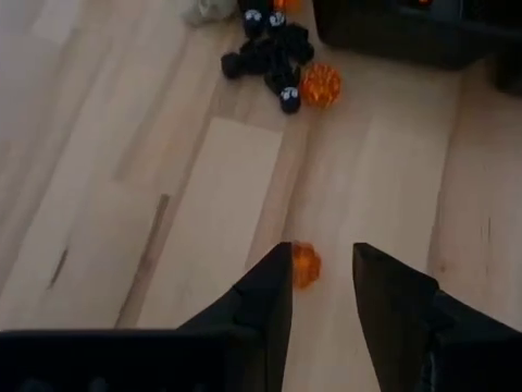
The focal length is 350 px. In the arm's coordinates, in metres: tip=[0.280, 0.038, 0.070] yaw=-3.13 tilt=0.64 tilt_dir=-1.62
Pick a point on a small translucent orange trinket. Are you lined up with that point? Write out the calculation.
Small translucent orange trinket: at (305, 256)
Going straight down, the gripper lands at: (312, 277)
Error right in the image ≈ -0.004 m
Error up in the image ≈ 0.011 m
Image right, in the arm's axes = (cos(yaw), sin(yaw)) = (cos(-3.13), sin(-3.13)) = (-1.000, -0.012)
Image up, in the arm's axes = (-sin(yaw), cos(yaw)) = (0.012, -1.000)
Move = error right * image right + error up * image up = -0.004 * (-1.000, -0.012) + 0.011 * (0.012, -1.000) = (0.004, -0.011) m
Goal = tip + move = (0.280, 0.038) + (0.004, -0.011) = (0.284, 0.027) m
Length of the move = sqrt(0.004^2 + (-0.011)^2) = 0.012 m
Lined up (within 0.02 m)? 0.012 < 0.02, so yes
